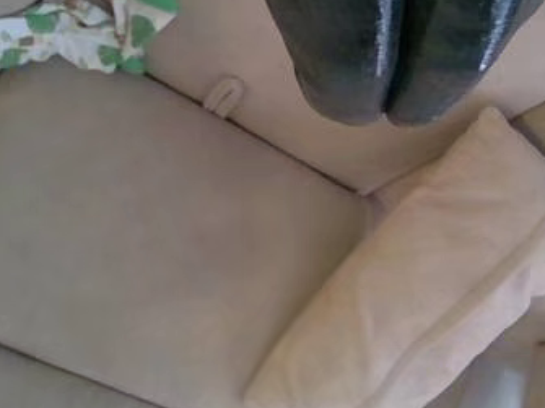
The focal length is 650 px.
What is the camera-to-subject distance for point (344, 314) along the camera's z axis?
88.8cm

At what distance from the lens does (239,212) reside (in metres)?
0.973

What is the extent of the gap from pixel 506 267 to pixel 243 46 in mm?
428

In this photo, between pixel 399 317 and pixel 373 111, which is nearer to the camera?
pixel 373 111

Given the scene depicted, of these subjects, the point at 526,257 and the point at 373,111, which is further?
the point at 526,257

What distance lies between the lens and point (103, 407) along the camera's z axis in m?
0.934

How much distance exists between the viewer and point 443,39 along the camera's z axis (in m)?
0.067

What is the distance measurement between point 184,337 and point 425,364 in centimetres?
34.0

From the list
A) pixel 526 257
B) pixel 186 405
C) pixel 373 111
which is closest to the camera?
pixel 373 111

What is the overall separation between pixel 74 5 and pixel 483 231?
0.563 meters

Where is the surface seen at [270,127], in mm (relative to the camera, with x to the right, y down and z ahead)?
(0, -111, 958)

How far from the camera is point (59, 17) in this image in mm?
788

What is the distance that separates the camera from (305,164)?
102.2 centimetres

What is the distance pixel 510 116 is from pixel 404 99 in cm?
77.6

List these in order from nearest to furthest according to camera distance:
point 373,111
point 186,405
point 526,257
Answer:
point 373,111 → point 526,257 → point 186,405

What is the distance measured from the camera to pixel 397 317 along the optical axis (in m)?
0.865

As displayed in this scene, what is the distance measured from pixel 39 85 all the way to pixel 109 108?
92mm

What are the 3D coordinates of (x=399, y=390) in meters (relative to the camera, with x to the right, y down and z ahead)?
(0.181, 0.263, 0.929)

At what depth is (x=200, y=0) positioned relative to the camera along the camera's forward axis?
29.87 inches

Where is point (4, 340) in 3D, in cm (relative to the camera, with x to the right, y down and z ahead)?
(-35.2, 18.0, 91.1)

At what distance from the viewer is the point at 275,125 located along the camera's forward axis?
0.948 m

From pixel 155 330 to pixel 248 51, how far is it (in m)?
0.412
